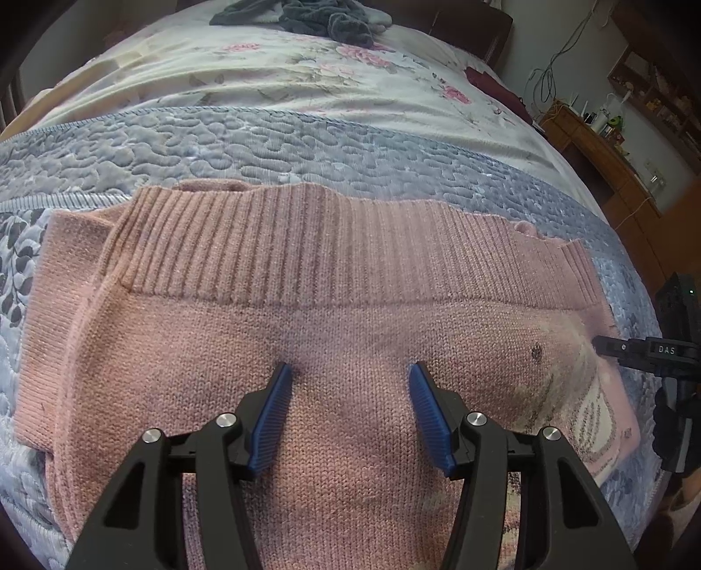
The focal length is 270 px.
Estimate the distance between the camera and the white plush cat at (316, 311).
There isn't a white plush cat in this view.

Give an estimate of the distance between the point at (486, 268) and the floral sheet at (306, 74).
Roughly 0.428 metres in a straight line.

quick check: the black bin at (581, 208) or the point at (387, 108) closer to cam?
I don't see the black bin anywhere in the frame.

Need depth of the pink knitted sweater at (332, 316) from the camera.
Roughly 0.126 metres.

